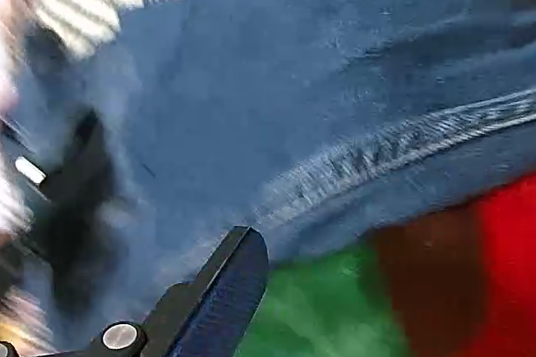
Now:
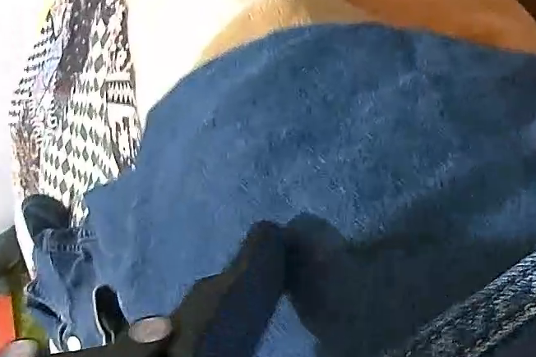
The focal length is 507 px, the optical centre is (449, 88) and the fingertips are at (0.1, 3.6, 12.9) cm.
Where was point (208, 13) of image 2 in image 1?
out of view
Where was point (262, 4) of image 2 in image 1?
out of view
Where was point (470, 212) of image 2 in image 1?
[470, 50]
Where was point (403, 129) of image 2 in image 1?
out of view
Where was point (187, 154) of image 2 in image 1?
out of view
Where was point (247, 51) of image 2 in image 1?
out of view
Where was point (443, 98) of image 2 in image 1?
out of view
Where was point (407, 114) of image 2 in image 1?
out of view
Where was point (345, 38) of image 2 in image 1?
out of view
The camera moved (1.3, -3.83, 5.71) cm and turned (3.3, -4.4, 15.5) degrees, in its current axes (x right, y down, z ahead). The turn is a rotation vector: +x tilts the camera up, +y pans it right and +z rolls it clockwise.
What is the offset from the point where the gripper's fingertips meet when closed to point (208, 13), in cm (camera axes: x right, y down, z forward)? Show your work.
Same point in image 1: out of view, so can't triangulate
Estimated depth ≈ 19.6 cm
Right of the camera ≈ -10.2 cm
Down from the camera ≈ -3.2 cm
Offset = (right, down, depth) − fingertips = (-10.2, -3.2, 19.6) − (0.1, 3.6, 12.9) = (-10.3, -6.8, 6.7) cm
Between the fingers? no
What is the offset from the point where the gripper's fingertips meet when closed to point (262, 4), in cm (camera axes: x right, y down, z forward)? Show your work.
Same point in image 1: out of view, so can't triangulate
Estimated depth ≈ 17.8 cm
Right of the camera ≈ -7.0 cm
Down from the camera ≈ -3.1 cm
Offset = (right, down, depth) − fingertips = (-7.0, -3.1, 17.8) − (0.1, 3.6, 12.9) = (-7.1, -6.7, 4.9) cm
Between the fingers? no
